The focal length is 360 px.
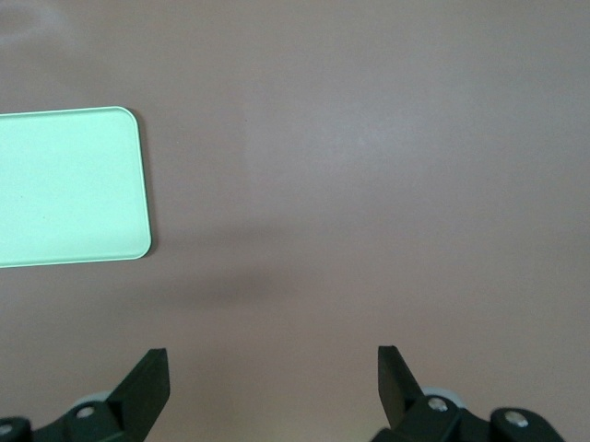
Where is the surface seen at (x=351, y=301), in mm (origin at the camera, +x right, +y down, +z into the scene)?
(98, 143, 646)

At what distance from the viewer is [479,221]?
2.034ft

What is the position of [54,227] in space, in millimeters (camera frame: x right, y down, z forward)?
(-436, 10, 635)

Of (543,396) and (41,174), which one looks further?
(543,396)

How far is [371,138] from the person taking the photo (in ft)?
1.979

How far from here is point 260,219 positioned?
628 mm

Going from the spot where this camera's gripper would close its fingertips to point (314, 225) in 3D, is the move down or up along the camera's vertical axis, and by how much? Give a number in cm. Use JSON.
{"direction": "up", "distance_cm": 5.5}

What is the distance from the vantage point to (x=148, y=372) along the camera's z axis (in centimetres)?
12.9

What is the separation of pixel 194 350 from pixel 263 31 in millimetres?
576

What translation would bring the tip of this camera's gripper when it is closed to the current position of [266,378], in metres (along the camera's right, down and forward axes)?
(-0.047, 0.235, 0.508)

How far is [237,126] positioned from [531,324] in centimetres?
63.6

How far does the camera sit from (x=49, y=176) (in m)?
0.622

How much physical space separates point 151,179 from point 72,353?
372 millimetres

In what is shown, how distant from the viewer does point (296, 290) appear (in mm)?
645

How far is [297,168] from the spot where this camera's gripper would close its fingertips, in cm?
47.5

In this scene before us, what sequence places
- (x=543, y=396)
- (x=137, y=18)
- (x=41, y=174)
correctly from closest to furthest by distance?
(x=137, y=18) < (x=41, y=174) < (x=543, y=396)

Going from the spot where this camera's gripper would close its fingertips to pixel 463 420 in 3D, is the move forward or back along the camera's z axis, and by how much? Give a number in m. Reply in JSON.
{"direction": "back", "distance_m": 0.063}

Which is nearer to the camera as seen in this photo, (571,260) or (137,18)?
(137,18)

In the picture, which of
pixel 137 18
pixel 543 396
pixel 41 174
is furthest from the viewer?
pixel 543 396

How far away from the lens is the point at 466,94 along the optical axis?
0.589 m

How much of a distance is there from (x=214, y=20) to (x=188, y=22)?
0.141ft

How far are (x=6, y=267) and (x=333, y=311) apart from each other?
0.605 meters

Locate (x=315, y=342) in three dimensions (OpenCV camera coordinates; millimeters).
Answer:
(34, 222, 659)

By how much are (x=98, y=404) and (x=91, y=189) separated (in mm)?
612

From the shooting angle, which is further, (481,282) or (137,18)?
(481,282)

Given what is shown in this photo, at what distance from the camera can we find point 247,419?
2.248 ft

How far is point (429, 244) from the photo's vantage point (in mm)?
628
